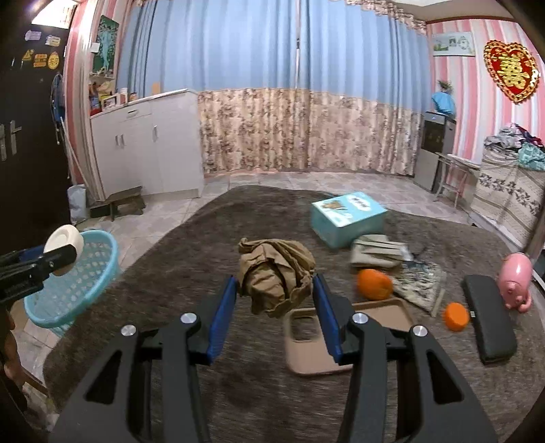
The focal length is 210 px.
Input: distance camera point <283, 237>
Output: Around 33.1 centimetres.
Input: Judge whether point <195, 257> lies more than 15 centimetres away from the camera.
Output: Yep
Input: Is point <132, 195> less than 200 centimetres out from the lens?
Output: Yep
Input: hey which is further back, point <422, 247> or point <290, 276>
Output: The more distant is point <422, 247>.
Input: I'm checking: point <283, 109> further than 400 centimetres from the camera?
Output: Nope
